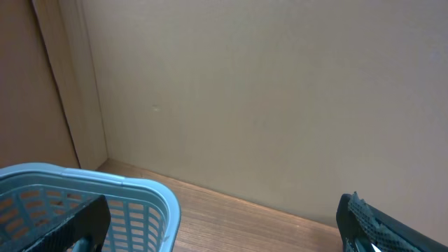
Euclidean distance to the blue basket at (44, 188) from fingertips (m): 0.419
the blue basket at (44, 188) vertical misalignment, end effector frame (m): down: 0.187
